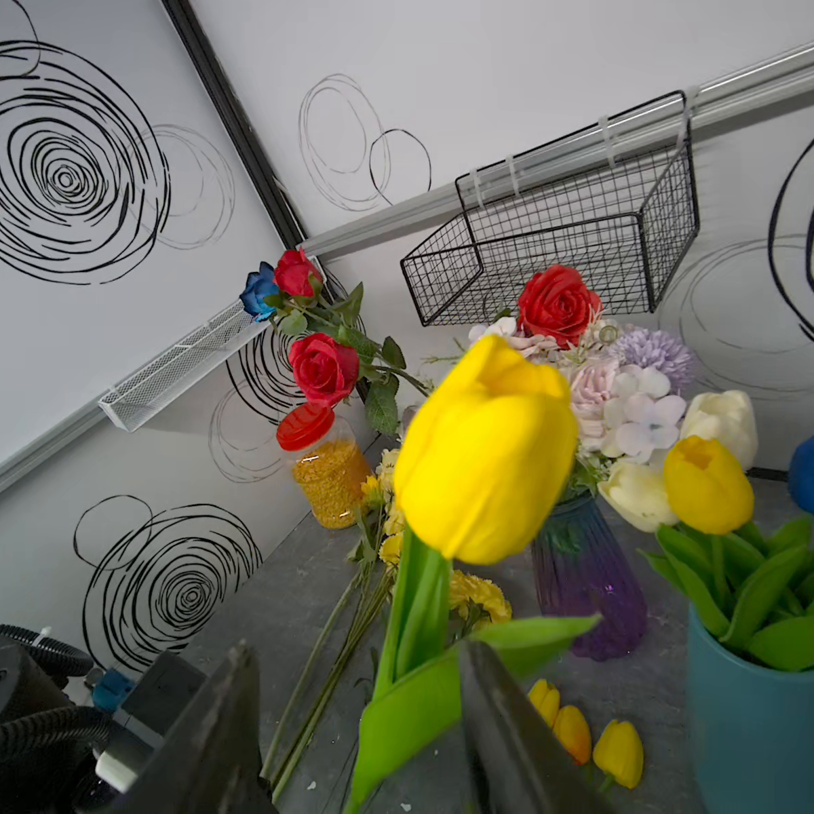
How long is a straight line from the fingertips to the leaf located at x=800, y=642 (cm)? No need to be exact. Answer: Approx. 26 cm
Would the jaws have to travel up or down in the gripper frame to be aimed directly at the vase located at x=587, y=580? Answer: Down
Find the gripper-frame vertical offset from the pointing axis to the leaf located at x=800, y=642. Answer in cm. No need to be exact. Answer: 11 cm down
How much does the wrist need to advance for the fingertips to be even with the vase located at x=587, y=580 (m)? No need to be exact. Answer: Approx. 0.26 m
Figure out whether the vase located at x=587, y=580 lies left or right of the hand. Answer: Right
